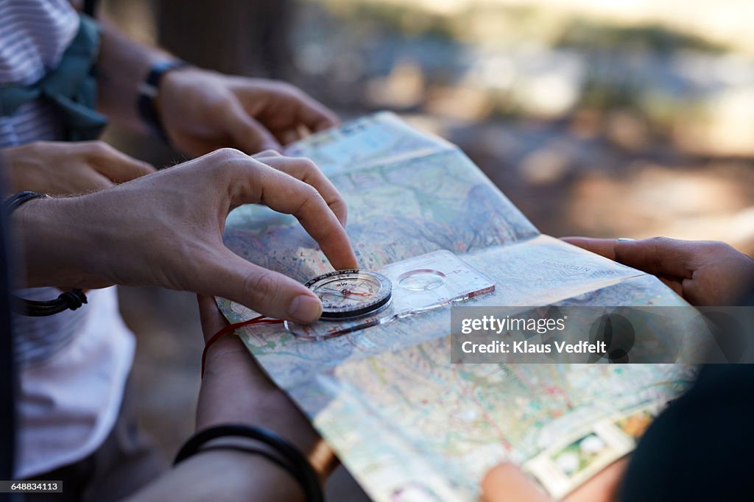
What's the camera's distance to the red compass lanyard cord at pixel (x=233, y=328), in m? 0.522 m
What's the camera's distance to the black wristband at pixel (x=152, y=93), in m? 0.744 m
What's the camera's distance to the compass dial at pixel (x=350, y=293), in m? 0.537 m
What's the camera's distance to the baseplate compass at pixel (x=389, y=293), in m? 0.532 m
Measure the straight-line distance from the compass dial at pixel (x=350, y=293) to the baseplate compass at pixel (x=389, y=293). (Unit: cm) 2.1 cm
